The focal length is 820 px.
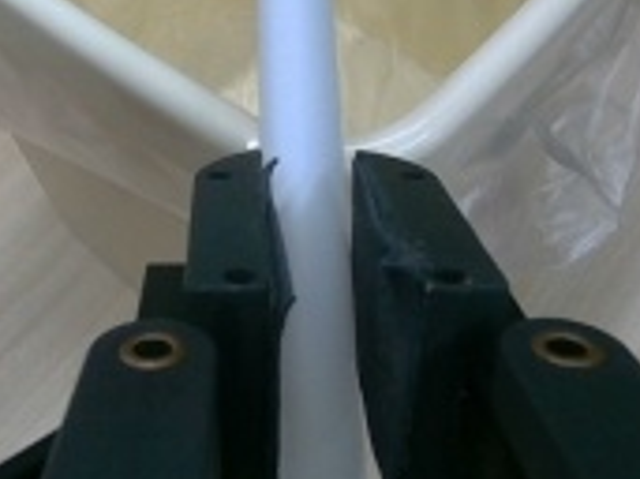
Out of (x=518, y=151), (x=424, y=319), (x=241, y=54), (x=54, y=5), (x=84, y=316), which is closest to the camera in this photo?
(x=424, y=319)

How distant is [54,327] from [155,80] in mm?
162

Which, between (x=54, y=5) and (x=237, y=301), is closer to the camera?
(x=237, y=301)

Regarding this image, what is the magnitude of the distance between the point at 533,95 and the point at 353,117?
0.516ft

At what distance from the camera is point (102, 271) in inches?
11.34

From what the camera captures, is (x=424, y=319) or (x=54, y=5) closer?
(x=424, y=319)

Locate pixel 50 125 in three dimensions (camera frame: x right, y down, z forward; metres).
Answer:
(-0.060, -0.025, 0.175)

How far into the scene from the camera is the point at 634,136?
0.214 metres

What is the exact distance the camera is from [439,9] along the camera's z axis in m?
0.294

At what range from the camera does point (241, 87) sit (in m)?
0.318

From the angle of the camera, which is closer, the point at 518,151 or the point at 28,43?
the point at 28,43

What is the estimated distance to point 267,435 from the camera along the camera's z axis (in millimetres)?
80

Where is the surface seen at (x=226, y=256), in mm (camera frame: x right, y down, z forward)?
(-9, 2, 80)

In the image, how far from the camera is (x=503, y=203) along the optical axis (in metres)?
0.193

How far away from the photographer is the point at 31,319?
278mm

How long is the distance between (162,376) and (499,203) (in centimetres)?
13.7

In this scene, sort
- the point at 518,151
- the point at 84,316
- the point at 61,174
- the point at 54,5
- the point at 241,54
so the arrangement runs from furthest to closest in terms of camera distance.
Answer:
1. the point at 241,54
2. the point at 84,316
3. the point at 61,174
4. the point at 518,151
5. the point at 54,5

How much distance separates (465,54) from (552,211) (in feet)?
0.381

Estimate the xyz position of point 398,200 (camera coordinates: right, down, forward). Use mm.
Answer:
(9, -5, 93)

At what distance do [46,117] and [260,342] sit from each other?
0.380 feet

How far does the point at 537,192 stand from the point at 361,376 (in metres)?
0.118

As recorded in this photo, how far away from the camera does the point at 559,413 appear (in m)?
0.065

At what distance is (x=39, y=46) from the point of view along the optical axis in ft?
0.495
